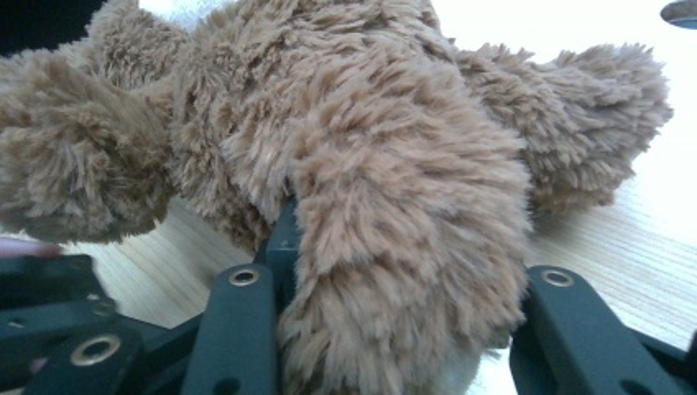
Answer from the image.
* **distance from camera to the point at column 250, row 71:** 10 cm
* **distance from camera to the point at column 461, row 267:** 7 cm
* **distance from camera to the point at column 410, row 287:** 6 cm
* **distance from camera to the point at column 572, row 35:** 27 cm
* **distance from camera to the point at column 638, row 292:** 15 cm
